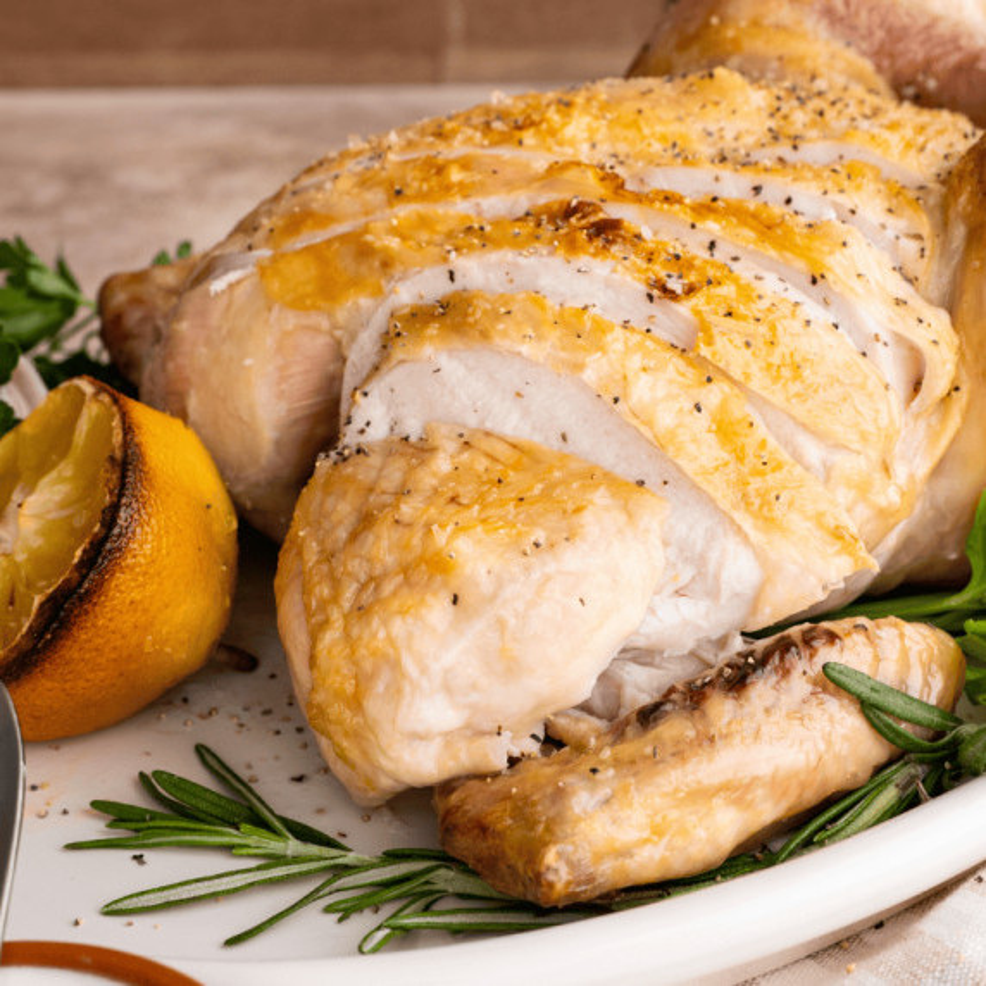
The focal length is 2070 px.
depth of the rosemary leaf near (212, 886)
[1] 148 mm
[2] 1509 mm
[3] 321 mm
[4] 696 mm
[3]
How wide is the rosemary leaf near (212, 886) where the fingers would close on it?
3 mm
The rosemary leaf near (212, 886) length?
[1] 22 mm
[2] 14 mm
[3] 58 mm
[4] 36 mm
[4]
